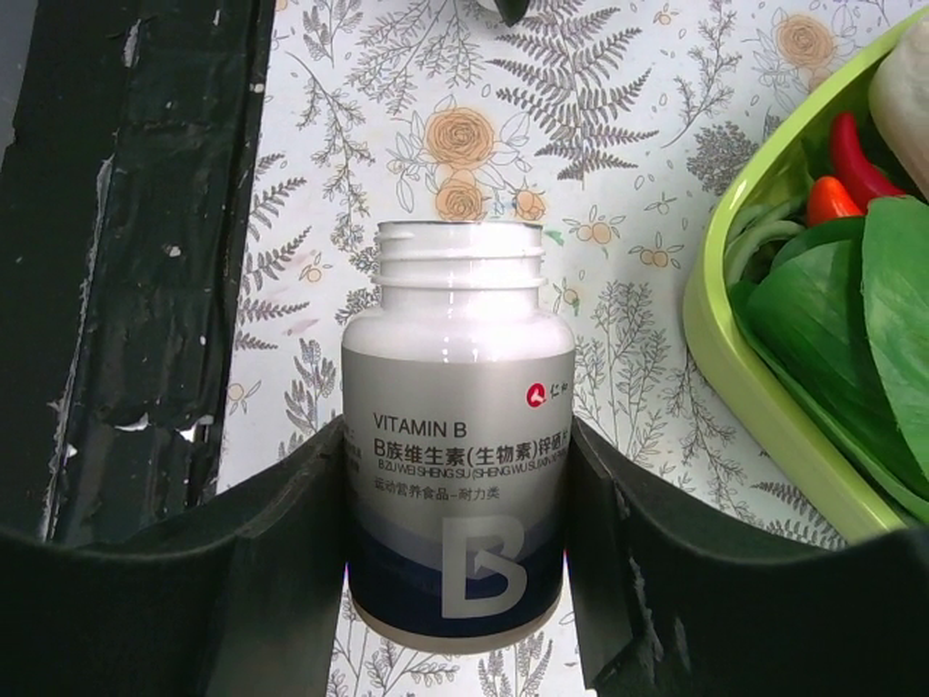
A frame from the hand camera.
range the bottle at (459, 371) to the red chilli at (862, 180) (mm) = 260
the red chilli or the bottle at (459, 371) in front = bottle
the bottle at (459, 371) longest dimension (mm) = 86
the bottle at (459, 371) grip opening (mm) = 45
